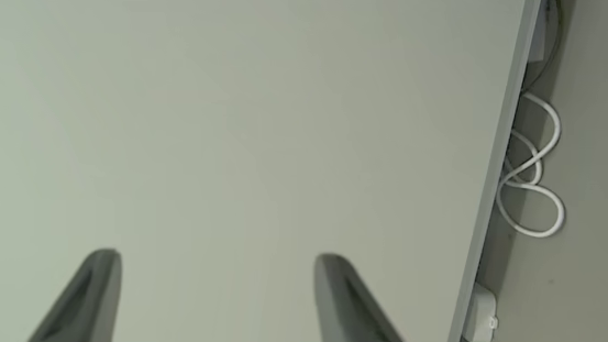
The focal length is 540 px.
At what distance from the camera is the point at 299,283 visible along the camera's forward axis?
0.830 metres

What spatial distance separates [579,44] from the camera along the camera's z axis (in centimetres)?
76.2

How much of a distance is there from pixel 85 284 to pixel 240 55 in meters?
0.623

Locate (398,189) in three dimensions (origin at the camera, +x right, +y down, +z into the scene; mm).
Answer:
(132, 29, 804)

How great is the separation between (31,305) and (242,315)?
328 millimetres

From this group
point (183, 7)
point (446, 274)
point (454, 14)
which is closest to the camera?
point (183, 7)

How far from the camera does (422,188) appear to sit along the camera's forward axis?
2.659 feet

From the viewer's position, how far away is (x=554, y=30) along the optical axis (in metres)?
0.799

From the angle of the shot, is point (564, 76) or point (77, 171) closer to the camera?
point (77, 171)

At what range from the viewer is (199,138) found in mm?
717

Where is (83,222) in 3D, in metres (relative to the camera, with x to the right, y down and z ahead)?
(-0.312, 0.071, 0.725)

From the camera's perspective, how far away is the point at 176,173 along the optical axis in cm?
72.7

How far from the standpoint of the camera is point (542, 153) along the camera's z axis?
0.827m

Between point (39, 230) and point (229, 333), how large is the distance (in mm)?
337

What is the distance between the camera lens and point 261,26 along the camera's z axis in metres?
0.684

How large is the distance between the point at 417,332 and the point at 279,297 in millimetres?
246

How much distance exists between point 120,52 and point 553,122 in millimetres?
589

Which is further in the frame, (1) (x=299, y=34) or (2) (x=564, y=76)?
(2) (x=564, y=76)

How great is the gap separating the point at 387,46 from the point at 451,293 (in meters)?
0.412

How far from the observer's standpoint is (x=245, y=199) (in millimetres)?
762

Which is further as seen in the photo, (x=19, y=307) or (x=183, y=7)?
(x=19, y=307)

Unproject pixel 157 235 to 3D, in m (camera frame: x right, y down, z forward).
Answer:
(-0.212, 0.093, 0.756)

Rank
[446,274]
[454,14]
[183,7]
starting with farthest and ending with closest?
[446,274] → [454,14] → [183,7]
